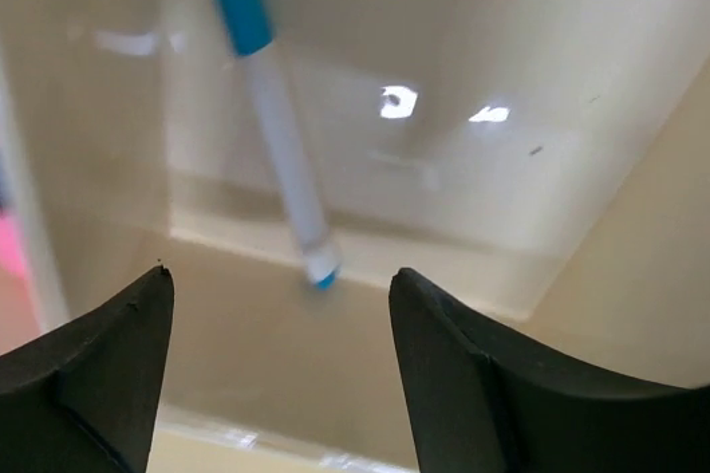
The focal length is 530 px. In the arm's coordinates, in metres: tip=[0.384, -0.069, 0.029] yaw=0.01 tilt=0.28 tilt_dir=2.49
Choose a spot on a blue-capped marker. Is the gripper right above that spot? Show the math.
Blue-capped marker: at (269, 101)
Where the gripper would land: (307, 192)
Offset right in the picture ≈ -0.013 m
Offset up in the picture ≈ 0.033 m
Picture right, in the arm's axes = (cos(yaw), sin(yaw)) = (cos(0.01), sin(0.01)) = (1.000, 0.010)
Picture up, in the arm's axes = (-sin(yaw), cos(yaw)) = (-0.010, 1.000)
Move = offset right * picture right + offset up * picture up = -0.013 * (1.000, 0.010) + 0.033 * (-0.010, 1.000) = (-0.013, 0.033) m
New position = tip + move = (0.384, -0.069) + (-0.013, 0.033) = (0.371, -0.036) m
Length of the move = sqrt((-0.013)^2 + 0.033^2) = 0.035 m
Lined up (within 0.02 m)? 0.035 >= 0.02, so no
